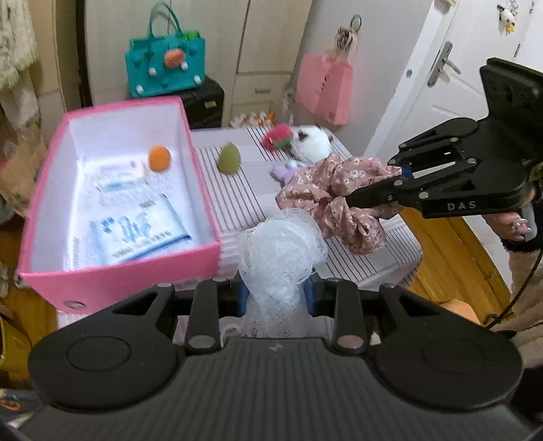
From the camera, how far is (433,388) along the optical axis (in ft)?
0.115

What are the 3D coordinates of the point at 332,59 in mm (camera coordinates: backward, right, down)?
(-940, 252, -645)

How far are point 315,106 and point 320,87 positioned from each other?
0.293 ft

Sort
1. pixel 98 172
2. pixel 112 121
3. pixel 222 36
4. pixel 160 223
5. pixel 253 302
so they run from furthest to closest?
pixel 222 36, pixel 98 172, pixel 112 121, pixel 160 223, pixel 253 302

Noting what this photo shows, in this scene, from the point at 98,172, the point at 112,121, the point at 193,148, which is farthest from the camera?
the point at 98,172

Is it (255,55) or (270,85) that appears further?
(270,85)

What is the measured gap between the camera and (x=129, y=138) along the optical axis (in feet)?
1.194

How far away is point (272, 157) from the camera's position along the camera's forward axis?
477mm

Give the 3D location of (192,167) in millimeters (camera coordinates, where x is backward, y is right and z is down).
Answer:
(-290, -98, -50)

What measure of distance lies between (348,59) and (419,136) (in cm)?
88.9

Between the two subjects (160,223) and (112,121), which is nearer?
(160,223)

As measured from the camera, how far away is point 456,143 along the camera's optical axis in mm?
169

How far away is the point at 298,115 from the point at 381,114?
523 millimetres

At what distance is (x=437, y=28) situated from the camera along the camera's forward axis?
0.574 meters

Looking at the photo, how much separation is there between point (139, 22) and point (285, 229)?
1031 millimetres

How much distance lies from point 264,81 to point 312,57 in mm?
319

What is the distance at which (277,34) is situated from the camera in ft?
3.328

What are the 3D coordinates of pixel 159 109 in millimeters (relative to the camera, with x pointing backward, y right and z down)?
(-352, -182, -158)

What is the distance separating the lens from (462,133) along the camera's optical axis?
170mm

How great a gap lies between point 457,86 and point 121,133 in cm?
126.6

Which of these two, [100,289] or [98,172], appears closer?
[100,289]

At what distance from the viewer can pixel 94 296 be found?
19.1 centimetres

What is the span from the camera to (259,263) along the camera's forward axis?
0.360 feet
